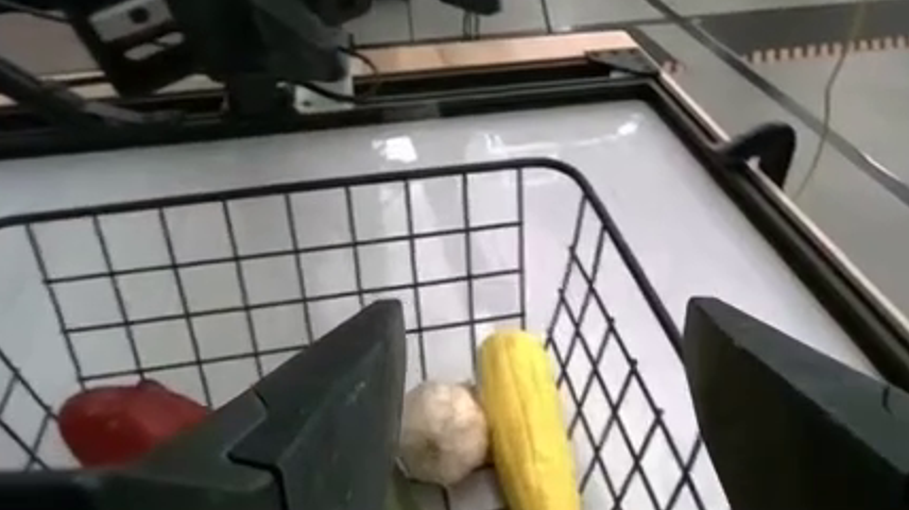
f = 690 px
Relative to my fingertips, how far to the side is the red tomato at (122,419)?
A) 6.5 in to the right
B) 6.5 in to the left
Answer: B
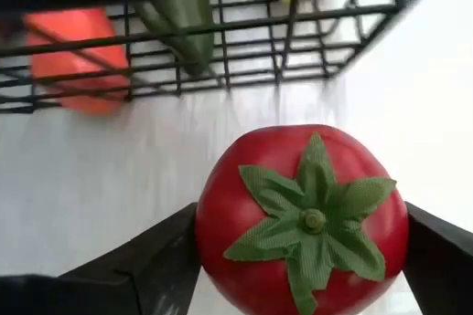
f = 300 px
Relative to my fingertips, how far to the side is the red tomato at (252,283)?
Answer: 0.6 in to the left
